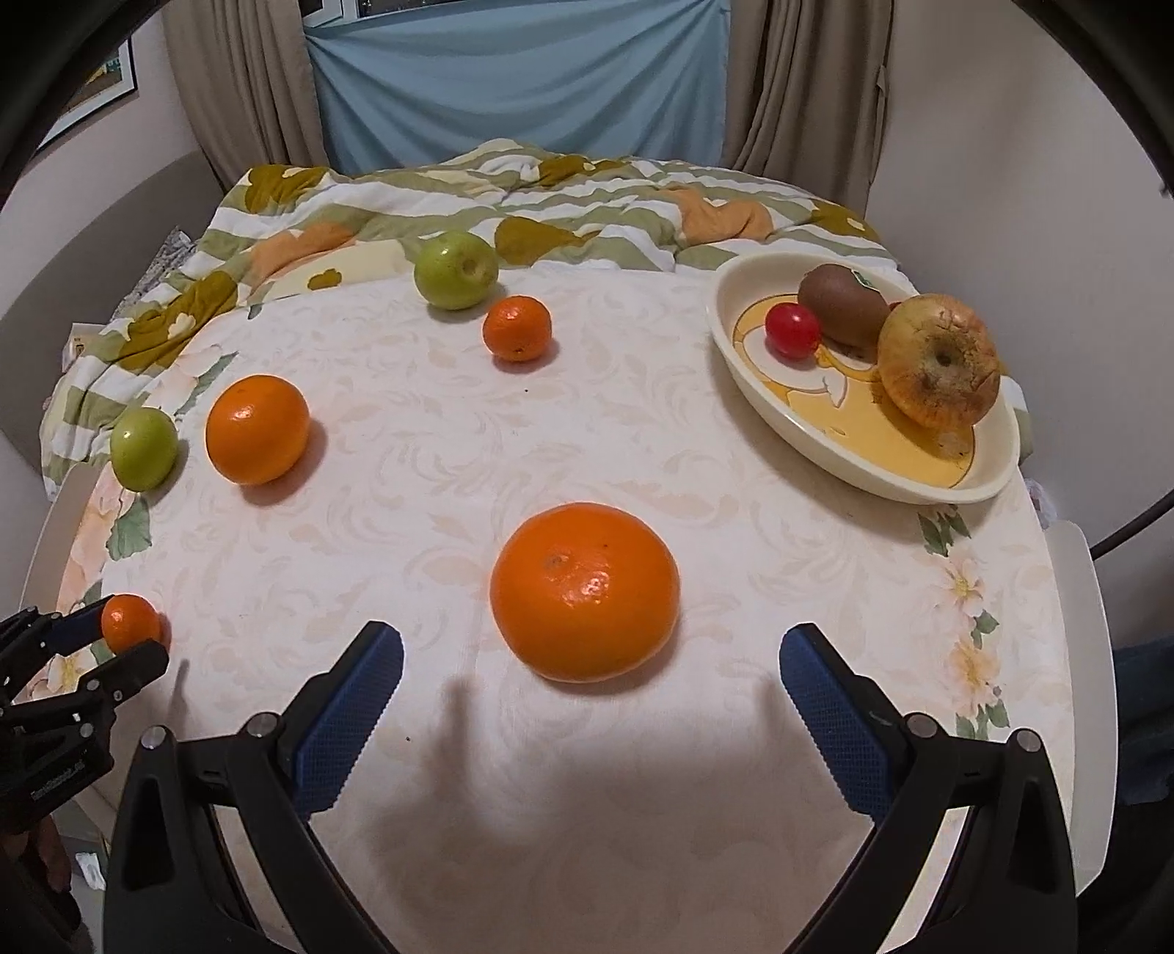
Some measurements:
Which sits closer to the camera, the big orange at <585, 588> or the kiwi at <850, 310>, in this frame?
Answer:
It's the big orange.
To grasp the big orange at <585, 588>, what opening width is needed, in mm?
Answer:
Looks like 57 mm.
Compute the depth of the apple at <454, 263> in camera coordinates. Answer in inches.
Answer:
Roughly 9.0 in.
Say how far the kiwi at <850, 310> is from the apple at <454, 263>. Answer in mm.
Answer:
About 230 mm, straight-line.
